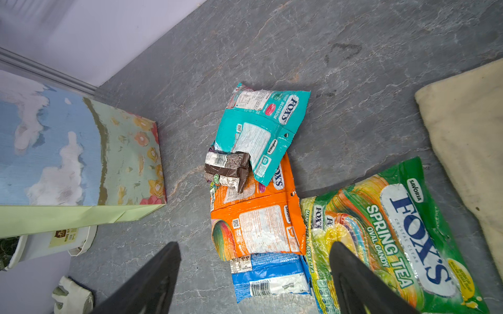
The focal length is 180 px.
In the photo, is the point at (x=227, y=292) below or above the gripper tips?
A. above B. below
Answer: B.
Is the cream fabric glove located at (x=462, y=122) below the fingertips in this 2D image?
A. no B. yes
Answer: A.
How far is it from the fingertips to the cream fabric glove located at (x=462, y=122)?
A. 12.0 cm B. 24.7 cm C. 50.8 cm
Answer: B.
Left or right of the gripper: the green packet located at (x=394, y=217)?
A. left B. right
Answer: B.
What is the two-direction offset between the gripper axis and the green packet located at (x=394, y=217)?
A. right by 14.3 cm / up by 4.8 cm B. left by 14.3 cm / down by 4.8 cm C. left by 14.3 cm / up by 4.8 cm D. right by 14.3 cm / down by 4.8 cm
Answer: D.
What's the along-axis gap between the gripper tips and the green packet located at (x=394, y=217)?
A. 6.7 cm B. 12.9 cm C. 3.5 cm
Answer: A.
